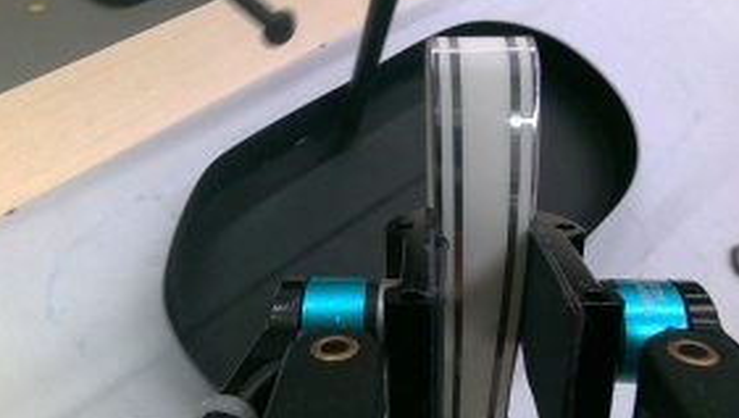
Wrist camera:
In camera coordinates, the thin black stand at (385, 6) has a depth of 10.0 in.
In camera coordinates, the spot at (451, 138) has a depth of 3.5 in.
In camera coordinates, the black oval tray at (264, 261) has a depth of 11.9 in.
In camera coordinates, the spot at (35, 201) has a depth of 12.0 in.
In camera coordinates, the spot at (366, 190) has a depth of 13.0 in.
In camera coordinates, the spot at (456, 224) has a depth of 3.6 in.
